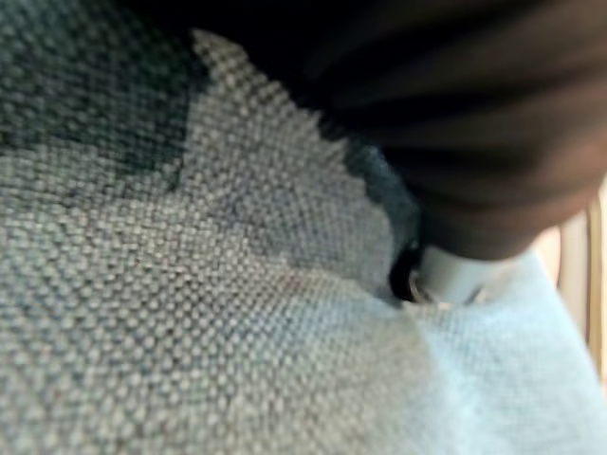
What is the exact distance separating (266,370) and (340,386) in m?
0.022

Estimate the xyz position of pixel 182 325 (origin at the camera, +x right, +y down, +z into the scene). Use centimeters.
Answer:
(-2.8, 1.8, 6.5)

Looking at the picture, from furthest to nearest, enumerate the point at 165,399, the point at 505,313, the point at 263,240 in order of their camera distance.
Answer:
1. the point at 505,313
2. the point at 263,240
3. the point at 165,399

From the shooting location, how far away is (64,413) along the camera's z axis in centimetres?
5.0

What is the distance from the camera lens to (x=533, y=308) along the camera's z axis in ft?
0.416

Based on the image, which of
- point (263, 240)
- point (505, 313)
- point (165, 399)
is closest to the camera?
point (165, 399)

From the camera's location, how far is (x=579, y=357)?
131mm

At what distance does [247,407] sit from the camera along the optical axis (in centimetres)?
6.5

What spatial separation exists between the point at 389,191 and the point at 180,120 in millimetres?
64

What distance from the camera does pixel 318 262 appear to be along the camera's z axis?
0.290 ft

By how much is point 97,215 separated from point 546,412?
16.3 centimetres

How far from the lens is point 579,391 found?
12.2 cm

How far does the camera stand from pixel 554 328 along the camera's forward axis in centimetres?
12.9

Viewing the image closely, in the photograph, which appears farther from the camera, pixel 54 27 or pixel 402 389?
pixel 402 389

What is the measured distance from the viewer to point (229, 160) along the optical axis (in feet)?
0.256

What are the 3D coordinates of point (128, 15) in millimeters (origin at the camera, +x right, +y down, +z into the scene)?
(-39, -50, 65)

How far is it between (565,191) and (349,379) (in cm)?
6.7

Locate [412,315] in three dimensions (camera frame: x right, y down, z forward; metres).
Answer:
(0.037, 0.025, 0.106)

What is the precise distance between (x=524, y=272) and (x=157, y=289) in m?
0.141

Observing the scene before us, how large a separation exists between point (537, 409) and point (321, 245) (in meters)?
0.107

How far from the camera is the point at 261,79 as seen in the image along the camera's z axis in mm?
76

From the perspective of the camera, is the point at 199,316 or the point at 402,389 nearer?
the point at 199,316

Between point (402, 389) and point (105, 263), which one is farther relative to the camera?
point (402, 389)
